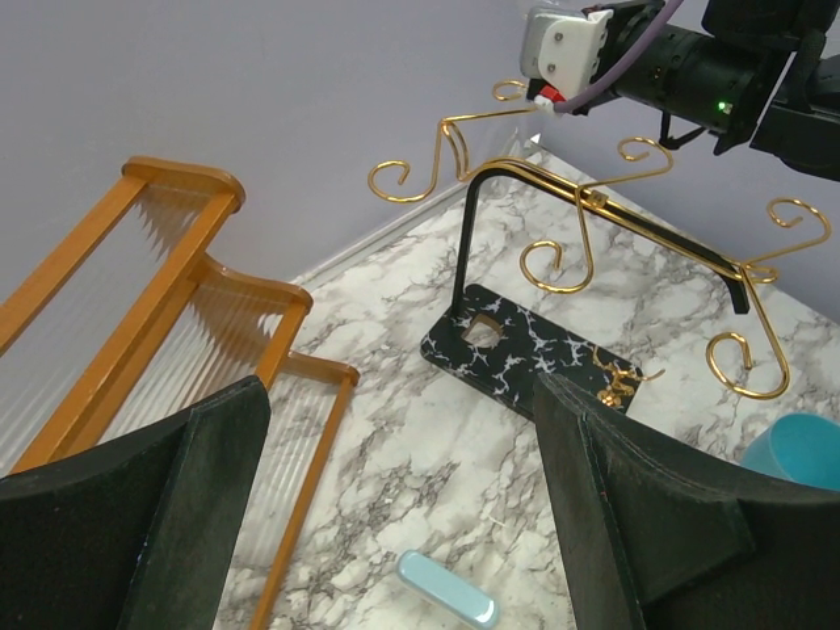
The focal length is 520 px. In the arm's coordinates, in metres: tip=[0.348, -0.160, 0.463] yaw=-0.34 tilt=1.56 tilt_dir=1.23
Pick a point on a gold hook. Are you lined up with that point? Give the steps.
Gold hook: pixel (448, 125)
Spot straight below the gripper: below the image
Offset right in the image ≈ 0.037 m
Offset up in the image ≈ 0.378 m
Image right, in the arm's axes = (cos(yaw), sin(yaw)) = (cos(-0.34), sin(-0.34)) = (0.943, -0.333)
Image up, in the arm's axes = (-sin(yaw), cos(yaw)) = (0.333, 0.943)
Move = offset right × image right + offset up × image up = 0.037 × (0.943, -0.333) + 0.378 × (0.333, 0.943) = (0.161, 0.344) m
Target = tip + move = (0.348, -0.160) + (0.161, 0.344) = (0.509, 0.184) m
Length of the move = √(0.161² + 0.344²) = 0.380 m
Lined up (within 0.02 m)? 0.380 ≥ 0.02, so no
